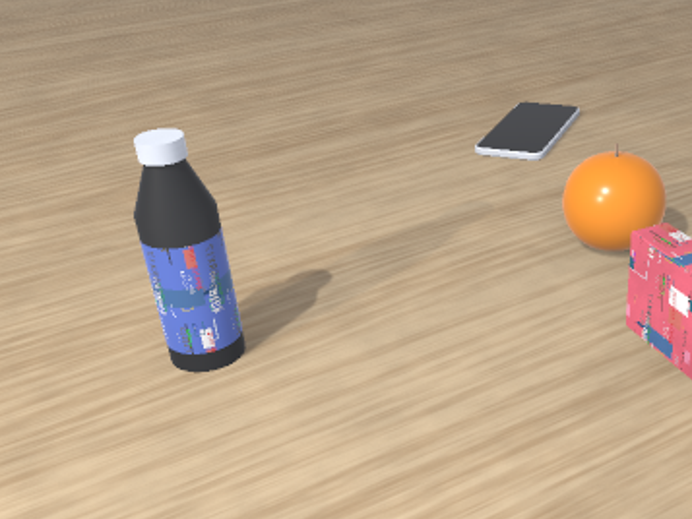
What's the distance to the phone at (528, 130) from the camera position, in centimetres? Roughly is fine. Answer in a sentence.
Answer: That's 100 cm.
Give the depth of the box at (685, 303) relative to the camera. In centimetres, please. Roughly is fine. Tell me briefly.
Answer: About 57 cm from the camera.
What's the camera depth reading for the bottle at (185, 256), in centimetres? Roughly is fine. Answer in a sentence.
Answer: The depth is 61 cm.
Order point (491, 126) and point (262, 93) by distance to the camera: which is closest? Tell me briefly.
Answer: point (491, 126)
